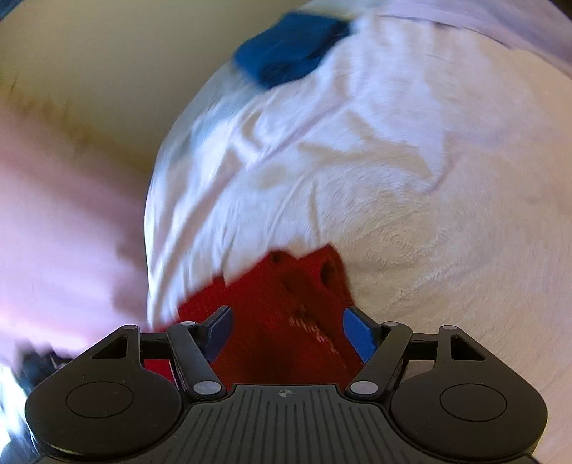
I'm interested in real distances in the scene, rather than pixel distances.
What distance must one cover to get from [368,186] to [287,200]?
0.10m

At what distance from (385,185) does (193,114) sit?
0.60 m

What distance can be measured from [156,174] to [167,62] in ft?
2.37

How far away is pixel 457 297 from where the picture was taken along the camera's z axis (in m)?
0.17

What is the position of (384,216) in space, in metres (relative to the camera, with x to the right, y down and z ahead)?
(0.087, -0.028, 0.228)

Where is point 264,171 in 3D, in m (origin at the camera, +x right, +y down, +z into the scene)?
(-0.031, -0.101, 0.348)

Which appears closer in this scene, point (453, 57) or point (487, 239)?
point (487, 239)

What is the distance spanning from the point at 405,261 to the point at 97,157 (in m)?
1.31

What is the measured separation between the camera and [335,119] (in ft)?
1.04

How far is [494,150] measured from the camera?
0.18 meters

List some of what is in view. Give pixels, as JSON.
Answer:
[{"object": "red garment", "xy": [286, 314]}]

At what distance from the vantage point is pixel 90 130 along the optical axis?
0.93 meters

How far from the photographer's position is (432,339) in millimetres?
79

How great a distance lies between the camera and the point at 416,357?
0.08 m

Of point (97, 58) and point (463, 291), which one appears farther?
point (97, 58)

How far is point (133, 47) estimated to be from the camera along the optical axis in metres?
0.73

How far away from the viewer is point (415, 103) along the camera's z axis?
9.75 inches
